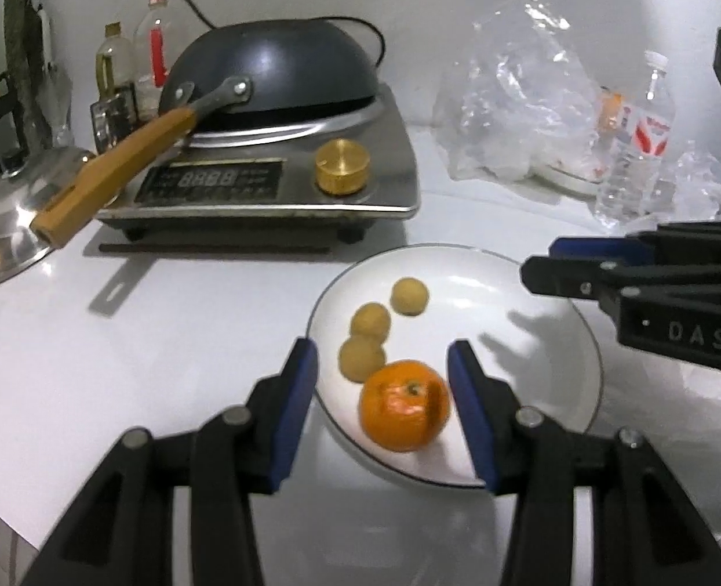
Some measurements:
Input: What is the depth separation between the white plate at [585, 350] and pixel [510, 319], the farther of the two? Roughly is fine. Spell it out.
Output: five centimetres
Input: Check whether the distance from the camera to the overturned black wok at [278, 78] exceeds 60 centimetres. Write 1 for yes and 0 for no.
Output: 0
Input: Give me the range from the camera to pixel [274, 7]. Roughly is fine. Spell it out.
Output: forty-six centimetres
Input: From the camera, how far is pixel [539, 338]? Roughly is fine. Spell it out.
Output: twenty-two centimetres
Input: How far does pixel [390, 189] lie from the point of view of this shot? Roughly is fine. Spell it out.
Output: twenty-five centimetres
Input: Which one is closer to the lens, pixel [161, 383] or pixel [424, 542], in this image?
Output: pixel [424, 542]
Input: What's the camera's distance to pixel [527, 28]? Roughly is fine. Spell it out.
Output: twenty-seven centimetres
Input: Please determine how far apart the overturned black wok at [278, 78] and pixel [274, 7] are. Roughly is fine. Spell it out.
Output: thirty-three centimetres
